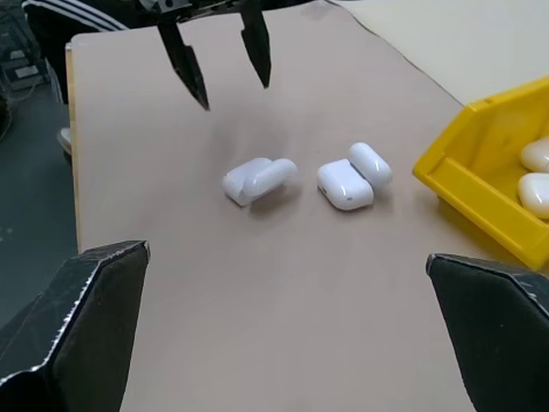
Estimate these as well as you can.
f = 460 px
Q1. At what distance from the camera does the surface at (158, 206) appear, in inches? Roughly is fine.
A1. approximately 14 in

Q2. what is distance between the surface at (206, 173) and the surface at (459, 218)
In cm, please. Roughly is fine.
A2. approximately 21 cm

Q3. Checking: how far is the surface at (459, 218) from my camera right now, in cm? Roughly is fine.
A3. approximately 35 cm

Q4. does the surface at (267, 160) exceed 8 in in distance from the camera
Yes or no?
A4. yes

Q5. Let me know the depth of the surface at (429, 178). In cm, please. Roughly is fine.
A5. approximately 34 cm

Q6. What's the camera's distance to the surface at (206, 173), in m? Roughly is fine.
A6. approximately 0.40 m

